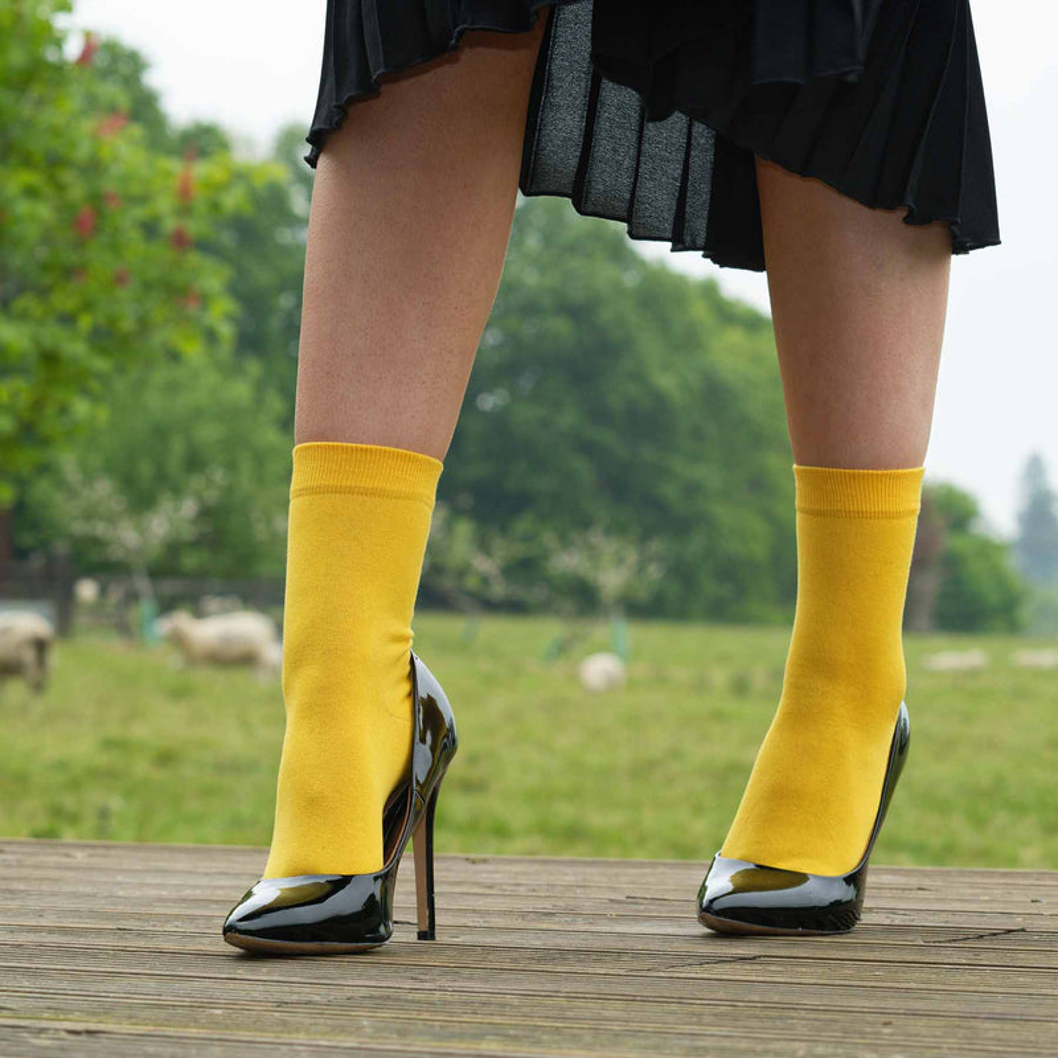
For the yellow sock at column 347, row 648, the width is 0.08 m.
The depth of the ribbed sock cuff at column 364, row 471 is 1.30 m.
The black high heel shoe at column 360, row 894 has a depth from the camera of 1.27 m.
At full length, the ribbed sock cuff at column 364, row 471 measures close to 0.09 m.
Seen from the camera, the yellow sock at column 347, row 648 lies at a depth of 1.30 m.
